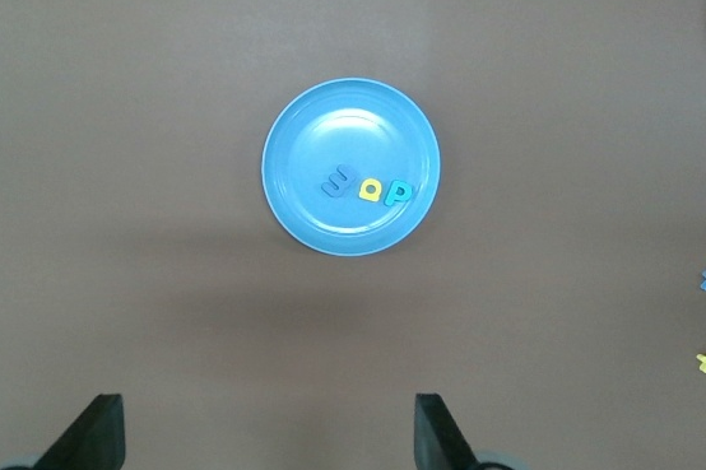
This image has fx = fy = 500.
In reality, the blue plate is 19.5 centimeters wide.
